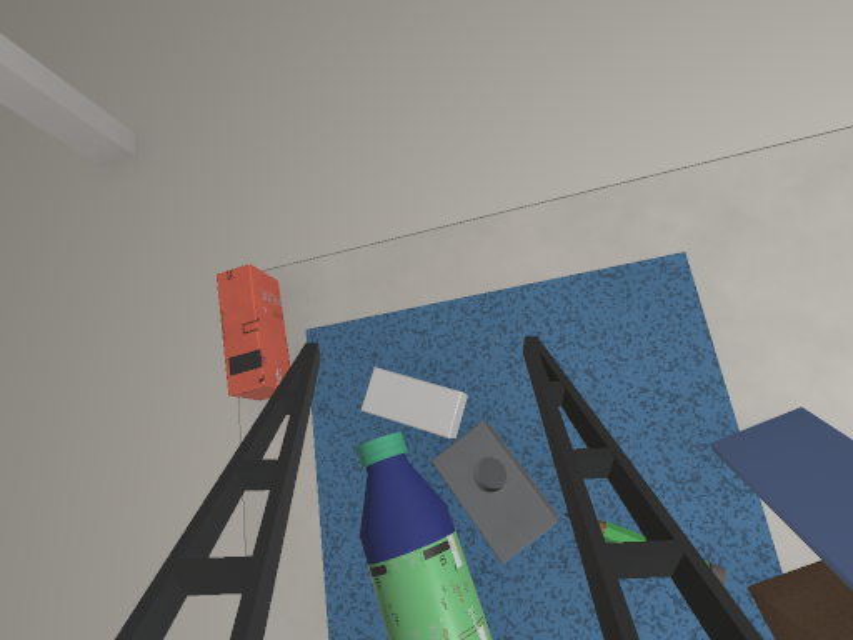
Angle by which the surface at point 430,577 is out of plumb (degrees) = 62
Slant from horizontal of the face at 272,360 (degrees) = 90
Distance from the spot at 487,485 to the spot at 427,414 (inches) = 2.3
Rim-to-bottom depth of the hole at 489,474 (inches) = 1.0
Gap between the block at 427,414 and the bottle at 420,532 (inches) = 0.2
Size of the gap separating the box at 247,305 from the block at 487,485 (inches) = 4.8
